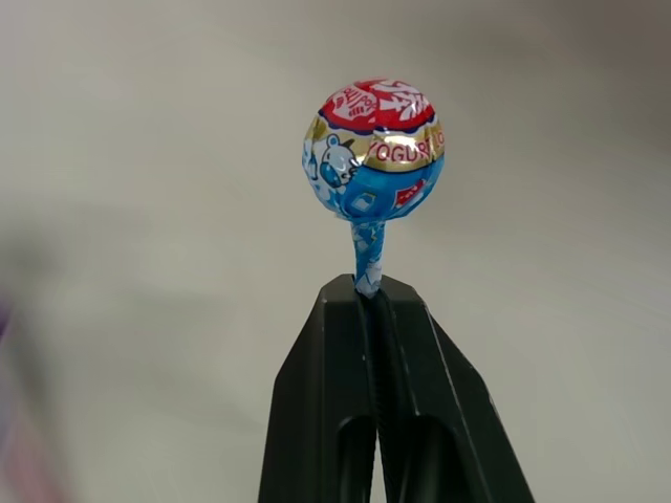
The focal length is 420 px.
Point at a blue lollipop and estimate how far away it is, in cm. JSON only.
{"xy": [374, 144], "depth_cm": 7.2}
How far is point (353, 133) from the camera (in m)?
0.073
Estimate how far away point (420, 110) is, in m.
0.077
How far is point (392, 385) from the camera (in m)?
0.065
